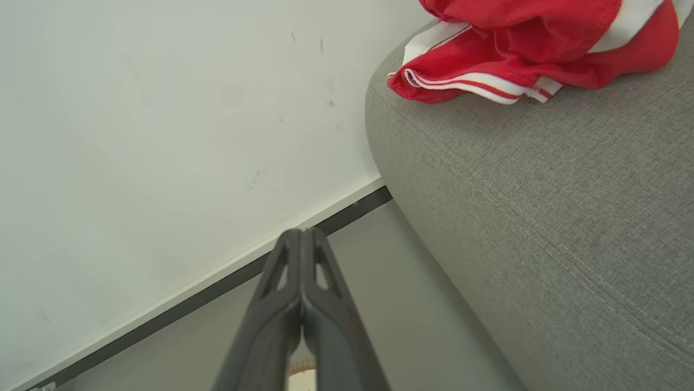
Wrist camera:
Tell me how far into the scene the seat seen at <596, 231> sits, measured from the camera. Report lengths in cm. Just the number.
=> 21.7
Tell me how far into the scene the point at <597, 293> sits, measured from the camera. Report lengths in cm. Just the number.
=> 20.8
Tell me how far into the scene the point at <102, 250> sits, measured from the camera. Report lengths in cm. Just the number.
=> 69.9
